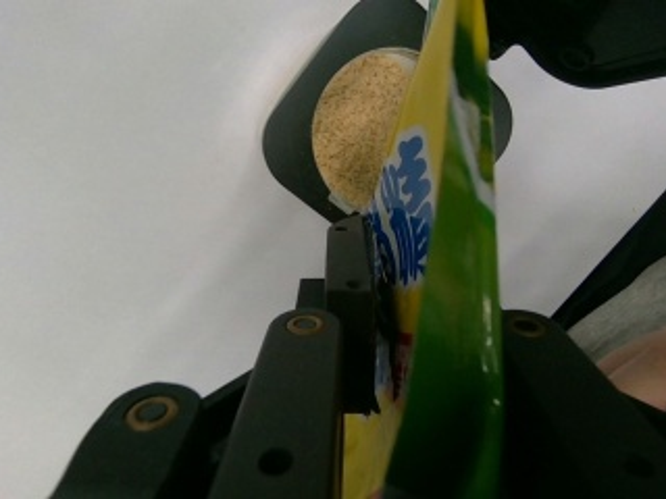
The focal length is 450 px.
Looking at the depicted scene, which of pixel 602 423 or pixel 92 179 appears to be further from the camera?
pixel 92 179

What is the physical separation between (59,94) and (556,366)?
226mm

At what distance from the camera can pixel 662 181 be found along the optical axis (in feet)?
0.91

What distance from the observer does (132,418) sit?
0.199ft

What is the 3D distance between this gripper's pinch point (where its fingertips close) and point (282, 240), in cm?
13.9

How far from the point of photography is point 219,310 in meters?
0.25

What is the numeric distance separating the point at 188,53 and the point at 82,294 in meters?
0.13

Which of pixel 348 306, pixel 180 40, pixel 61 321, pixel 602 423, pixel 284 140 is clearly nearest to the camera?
pixel 602 423

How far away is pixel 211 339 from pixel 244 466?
21.3 centimetres

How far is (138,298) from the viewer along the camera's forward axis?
0.24 meters

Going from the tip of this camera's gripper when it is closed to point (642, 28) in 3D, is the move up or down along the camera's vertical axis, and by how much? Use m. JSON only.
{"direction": "up", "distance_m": 0.059}

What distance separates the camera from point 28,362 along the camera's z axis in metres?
0.24

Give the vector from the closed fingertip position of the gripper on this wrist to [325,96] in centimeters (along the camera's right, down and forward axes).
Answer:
(-1.4, -5.3, 3.8)

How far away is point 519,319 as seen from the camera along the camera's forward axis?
0.259 ft

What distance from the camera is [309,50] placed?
217mm

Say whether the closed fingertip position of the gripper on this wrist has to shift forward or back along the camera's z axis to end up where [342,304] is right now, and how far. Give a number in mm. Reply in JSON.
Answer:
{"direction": "back", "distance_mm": 22}

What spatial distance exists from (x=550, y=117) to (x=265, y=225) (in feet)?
0.56

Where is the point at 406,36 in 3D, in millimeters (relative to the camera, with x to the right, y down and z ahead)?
(24, -69, 146)

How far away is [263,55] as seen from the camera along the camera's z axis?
0.21 metres

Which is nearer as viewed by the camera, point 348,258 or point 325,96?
point 348,258

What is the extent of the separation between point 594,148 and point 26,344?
332 millimetres

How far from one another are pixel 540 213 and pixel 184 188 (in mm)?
203

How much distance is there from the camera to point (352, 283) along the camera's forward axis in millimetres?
92

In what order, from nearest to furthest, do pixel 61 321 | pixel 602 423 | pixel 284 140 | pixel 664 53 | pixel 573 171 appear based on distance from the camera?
pixel 602 423, pixel 664 53, pixel 284 140, pixel 61 321, pixel 573 171

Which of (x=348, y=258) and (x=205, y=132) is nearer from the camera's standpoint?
(x=348, y=258)

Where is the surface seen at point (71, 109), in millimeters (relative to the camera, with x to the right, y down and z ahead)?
(-119, -64, 207)

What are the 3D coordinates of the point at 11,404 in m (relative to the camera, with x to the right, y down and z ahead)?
(-0.172, 0.083, 0.244)
